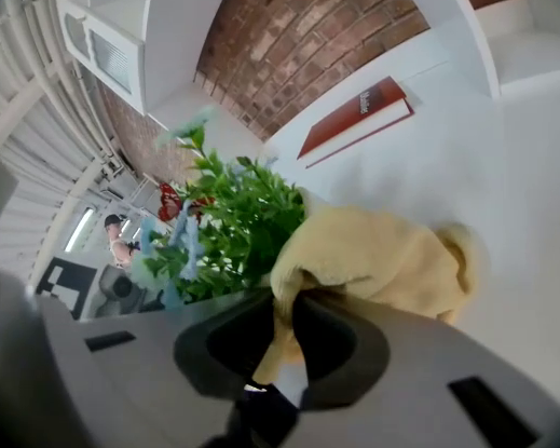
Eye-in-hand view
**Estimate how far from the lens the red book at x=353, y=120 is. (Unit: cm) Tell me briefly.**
The red book at x=353, y=120 is at a depth of 25.5 cm.

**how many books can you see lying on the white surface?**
just one

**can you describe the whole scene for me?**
a gripper is at a white surface, with a crumpled yellow cloth between its dark fingertips. a leafy green plant with pale blue flowers and a red book are nearby, in front of a brick-patterned wall. off to the left there's a room with white pipes or beams overhead and a person in a dark cap.

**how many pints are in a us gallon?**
8 pints

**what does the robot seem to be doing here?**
picking up or moving a cloth

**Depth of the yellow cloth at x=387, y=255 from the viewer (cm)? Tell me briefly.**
From the lens, the yellow cloth at x=387, y=255 is about 10.1 cm away.

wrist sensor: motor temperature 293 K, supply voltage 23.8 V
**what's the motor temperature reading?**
the motor temperature reads 293 K.

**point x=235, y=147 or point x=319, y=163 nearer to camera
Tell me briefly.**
Measured from the camera, the closer of point x=235, y=147 and point x=319, y=163 is point x=319, y=163.

